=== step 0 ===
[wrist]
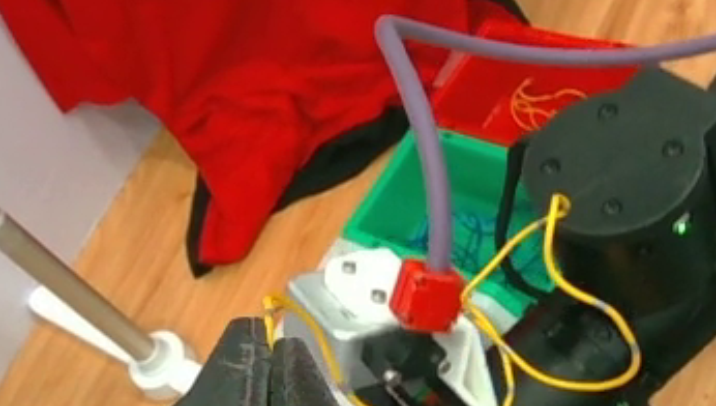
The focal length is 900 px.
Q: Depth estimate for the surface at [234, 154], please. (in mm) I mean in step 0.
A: 870
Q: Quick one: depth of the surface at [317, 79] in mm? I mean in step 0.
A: 875
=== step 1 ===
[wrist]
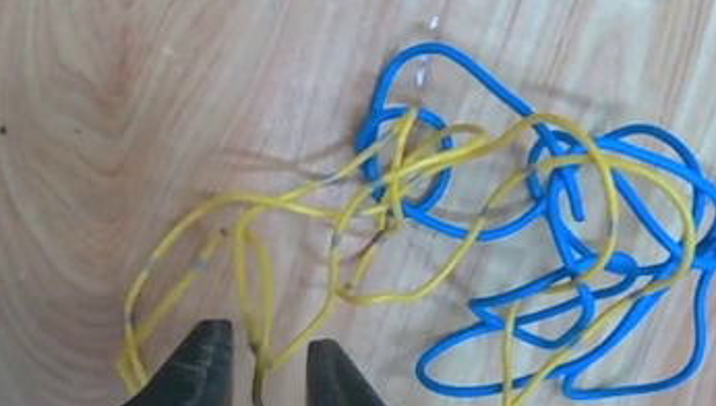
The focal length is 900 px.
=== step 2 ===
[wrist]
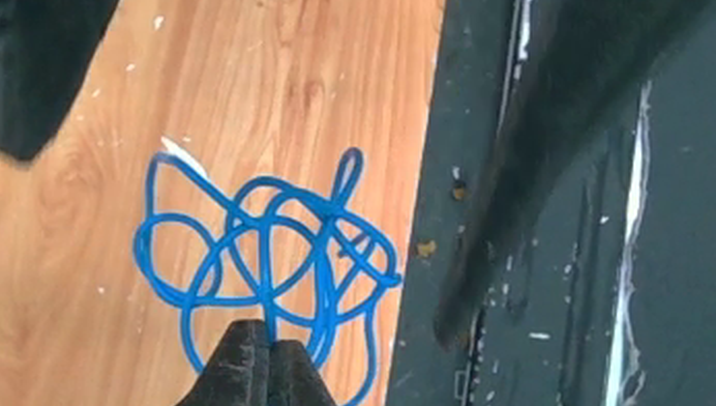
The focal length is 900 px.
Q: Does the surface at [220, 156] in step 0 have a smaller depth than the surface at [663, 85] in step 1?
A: Nope.
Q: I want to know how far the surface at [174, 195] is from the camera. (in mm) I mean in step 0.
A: 922
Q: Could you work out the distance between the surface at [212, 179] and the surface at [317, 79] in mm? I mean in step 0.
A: 141
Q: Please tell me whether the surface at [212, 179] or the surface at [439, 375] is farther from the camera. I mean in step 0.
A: surface at [212, 179]
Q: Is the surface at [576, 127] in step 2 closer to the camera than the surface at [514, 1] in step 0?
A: Yep.
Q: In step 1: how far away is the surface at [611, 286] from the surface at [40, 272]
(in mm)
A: 114
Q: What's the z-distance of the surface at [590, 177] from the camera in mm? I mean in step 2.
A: 442
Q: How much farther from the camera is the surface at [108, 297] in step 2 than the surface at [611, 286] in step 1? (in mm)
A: 221
